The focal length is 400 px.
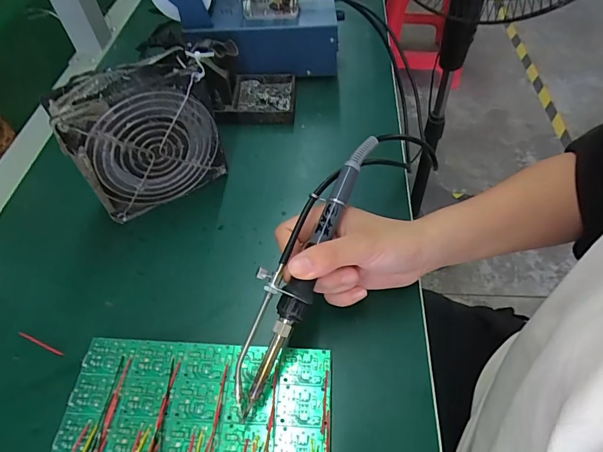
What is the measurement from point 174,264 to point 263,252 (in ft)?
0.259

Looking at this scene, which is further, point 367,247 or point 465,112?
point 465,112

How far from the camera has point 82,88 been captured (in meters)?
0.303

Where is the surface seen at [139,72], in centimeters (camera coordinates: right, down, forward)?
(-12.8, -12.1, 31.2)

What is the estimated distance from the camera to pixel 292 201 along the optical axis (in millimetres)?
386

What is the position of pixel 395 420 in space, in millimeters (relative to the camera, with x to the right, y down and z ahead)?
(64, 133, 270)

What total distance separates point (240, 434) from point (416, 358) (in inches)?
5.30

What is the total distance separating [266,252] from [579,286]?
234mm

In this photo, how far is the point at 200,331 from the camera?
1.021 ft

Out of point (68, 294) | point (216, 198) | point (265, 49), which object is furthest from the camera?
point (265, 49)

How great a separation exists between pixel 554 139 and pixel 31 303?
1811 mm

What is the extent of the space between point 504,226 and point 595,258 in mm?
70

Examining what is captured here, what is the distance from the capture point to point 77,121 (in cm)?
29.0

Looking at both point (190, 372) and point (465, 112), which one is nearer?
point (190, 372)

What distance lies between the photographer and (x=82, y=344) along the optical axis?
305 mm

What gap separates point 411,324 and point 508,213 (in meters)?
0.121

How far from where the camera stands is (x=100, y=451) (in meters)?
0.249

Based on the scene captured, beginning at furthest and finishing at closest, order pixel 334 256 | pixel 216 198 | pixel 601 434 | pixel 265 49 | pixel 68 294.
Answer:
pixel 265 49, pixel 216 198, pixel 68 294, pixel 334 256, pixel 601 434

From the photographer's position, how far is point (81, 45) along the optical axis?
1.827 ft

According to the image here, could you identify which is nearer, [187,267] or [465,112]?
[187,267]

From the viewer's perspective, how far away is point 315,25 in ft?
1.480

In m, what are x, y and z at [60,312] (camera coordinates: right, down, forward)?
(-0.197, 0.071, 0.324)

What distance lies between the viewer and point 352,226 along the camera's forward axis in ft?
0.921
